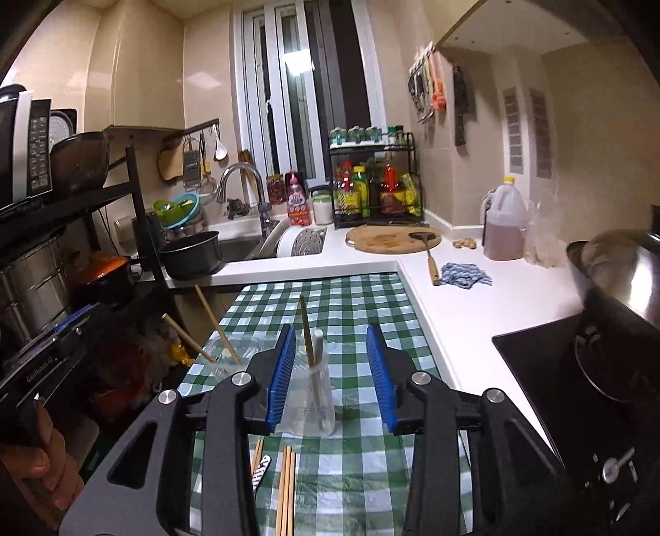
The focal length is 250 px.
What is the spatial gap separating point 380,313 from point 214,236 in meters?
0.574

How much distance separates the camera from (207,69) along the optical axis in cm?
94.7

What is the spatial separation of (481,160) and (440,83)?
0.971 feet

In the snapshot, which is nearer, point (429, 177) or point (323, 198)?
point (429, 177)

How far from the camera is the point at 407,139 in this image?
1013mm

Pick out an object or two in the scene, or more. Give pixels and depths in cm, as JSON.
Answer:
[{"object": "brown chopstick", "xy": [307, 334], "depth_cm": 23.1}, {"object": "green checked cloth", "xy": [355, 313], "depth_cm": 59.0}, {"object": "cutting board", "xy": [392, 239], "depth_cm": 84.0}, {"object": "striped utensil", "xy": [260, 468], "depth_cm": 24.9}]

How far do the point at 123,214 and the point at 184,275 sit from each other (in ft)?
2.037

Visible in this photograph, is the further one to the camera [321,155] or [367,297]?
[321,155]

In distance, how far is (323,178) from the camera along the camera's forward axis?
128.9 cm

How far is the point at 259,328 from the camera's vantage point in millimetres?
572

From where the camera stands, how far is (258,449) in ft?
0.931

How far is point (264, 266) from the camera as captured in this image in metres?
0.800

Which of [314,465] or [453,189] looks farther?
[453,189]

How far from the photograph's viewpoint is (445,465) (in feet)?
0.140

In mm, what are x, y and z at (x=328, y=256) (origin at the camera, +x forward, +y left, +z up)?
(822, 5, 43)

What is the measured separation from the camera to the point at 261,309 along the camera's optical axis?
65.1 cm

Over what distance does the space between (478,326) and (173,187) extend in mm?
1566

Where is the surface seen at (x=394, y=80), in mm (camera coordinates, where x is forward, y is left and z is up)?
(970, -321, 941)
